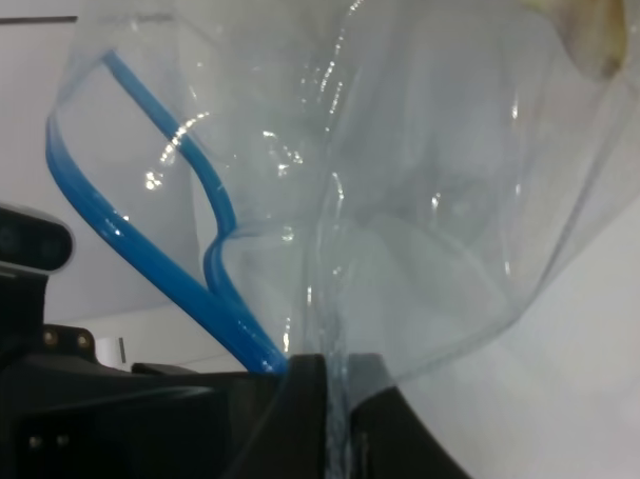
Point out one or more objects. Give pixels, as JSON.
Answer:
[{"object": "bag", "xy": [400, 194]}]

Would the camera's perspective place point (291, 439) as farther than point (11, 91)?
No

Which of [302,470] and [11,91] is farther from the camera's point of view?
[11,91]

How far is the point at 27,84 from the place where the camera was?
69.2 centimetres

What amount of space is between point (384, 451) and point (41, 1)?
2.264ft

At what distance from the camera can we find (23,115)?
709mm

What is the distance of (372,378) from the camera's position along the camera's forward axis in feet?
0.346

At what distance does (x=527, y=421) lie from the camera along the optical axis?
0.256 metres

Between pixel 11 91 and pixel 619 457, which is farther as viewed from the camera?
pixel 11 91

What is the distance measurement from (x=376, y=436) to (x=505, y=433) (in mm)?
200

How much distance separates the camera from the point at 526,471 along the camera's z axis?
26.1 centimetres

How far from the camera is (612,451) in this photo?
217 millimetres

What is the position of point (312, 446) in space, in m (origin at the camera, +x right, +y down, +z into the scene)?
(-0.001, 0.028, 0.086)

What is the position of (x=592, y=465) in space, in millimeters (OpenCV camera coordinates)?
(95, 79, 227)

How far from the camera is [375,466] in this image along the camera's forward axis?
8.4 cm

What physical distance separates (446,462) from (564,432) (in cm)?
17.5

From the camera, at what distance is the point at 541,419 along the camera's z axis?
24.9cm
